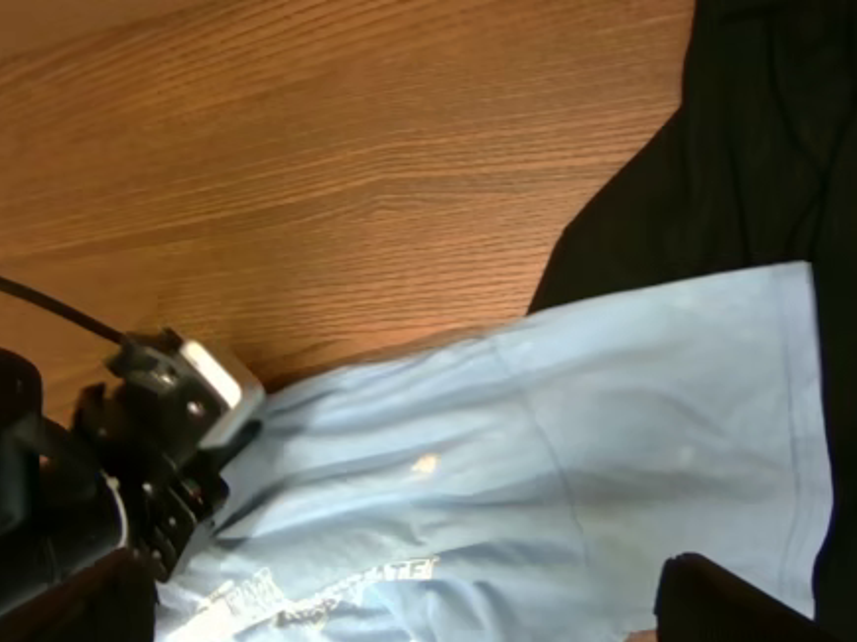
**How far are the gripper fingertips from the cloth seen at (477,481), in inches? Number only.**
12.0

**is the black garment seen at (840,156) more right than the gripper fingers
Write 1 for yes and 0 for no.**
1

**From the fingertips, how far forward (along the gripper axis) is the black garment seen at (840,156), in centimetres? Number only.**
28.6

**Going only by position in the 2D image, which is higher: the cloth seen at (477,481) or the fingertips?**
the cloth seen at (477,481)

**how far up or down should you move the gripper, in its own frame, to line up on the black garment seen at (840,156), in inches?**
up 1.0

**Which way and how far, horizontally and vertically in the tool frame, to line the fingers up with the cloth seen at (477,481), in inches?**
right 1.7 and down 6.4

